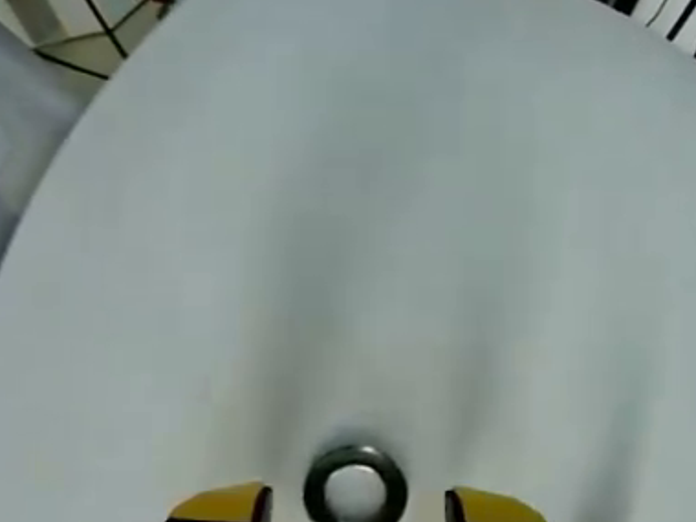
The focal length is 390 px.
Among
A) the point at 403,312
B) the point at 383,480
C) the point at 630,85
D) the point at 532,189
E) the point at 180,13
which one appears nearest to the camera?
the point at 383,480

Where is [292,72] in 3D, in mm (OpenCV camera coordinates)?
(-30, -106, 196)

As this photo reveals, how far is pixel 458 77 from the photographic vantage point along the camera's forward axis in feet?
0.64

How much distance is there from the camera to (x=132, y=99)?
0.20m

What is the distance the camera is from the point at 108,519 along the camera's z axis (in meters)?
0.10

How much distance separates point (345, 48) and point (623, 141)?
0.17 meters

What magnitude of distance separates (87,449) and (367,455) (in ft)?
0.37

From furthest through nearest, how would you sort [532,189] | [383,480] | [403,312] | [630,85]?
[630,85]
[532,189]
[403,312]
[383,480]

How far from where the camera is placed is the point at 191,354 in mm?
133

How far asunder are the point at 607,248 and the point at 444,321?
9.2cm

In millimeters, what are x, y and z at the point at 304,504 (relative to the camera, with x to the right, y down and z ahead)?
(-14, 81, 111)

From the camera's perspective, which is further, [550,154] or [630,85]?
[630,85]

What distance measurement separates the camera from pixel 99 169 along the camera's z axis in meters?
0.17

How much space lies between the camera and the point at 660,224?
161 mm

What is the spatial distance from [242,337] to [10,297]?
5.40 inches

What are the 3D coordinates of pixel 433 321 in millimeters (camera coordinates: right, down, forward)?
(31, 22, 138)

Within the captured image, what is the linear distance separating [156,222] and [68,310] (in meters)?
0.06

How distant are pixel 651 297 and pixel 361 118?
6.42 inches

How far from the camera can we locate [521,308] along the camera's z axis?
141mm

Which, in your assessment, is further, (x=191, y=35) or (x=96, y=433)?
(x=191, y=35)

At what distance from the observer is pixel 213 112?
7.27 inches

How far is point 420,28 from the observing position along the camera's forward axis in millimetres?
217

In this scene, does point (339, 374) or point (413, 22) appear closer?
point (339, 374)
